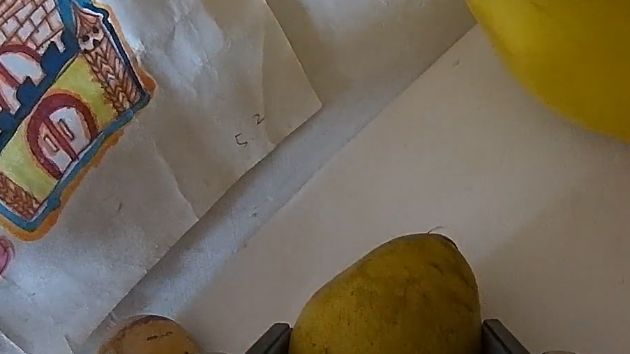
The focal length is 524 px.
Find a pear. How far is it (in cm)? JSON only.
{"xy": [386, 345], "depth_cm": 11.3}
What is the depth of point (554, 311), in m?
0.162
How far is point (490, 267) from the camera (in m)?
0.182
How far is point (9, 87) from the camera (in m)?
0.143
